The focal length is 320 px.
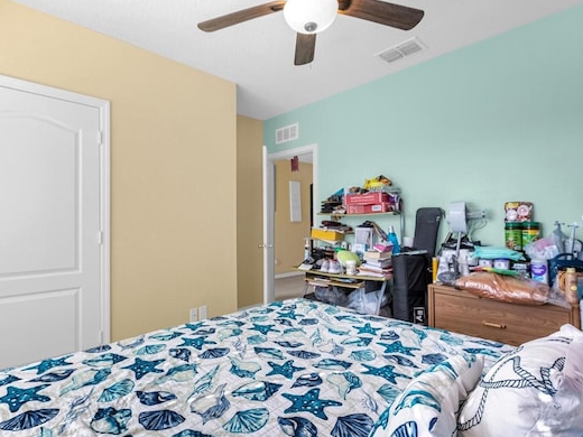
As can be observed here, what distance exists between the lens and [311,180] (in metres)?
6.81

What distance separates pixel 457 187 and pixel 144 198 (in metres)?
2.66

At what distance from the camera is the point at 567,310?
202 cm

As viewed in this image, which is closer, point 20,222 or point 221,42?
point 20,222

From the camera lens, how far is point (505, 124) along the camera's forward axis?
2.65 meters

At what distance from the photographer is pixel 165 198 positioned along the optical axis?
2.79 m

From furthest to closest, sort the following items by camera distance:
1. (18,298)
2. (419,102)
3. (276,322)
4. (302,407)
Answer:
(419,102) > (18,298) > (276,322) > (302,407)

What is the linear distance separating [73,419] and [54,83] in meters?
2.33

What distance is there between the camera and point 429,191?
9.96ft

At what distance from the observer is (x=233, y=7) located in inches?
86.0

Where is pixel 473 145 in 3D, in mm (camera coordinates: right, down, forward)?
(1474, -597, 2791)

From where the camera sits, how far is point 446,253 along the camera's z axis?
106 inches

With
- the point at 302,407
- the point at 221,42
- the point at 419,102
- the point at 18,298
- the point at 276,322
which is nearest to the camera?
the point at 302,407

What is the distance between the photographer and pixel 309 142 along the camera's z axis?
12.9 feet

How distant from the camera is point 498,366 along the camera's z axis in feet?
2.49

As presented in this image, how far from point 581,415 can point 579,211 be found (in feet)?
7.54

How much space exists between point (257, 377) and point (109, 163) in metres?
2.12

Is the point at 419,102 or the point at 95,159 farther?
the point at 419,102

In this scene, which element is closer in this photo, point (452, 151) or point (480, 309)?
point (480, 309)

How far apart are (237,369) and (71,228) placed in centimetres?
187

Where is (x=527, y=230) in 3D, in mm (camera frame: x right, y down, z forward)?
(1681, 87, 2473)

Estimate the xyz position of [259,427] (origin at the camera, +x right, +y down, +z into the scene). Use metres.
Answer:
(-0.09, 0.55, 0.84)

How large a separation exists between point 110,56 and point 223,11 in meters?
1.01
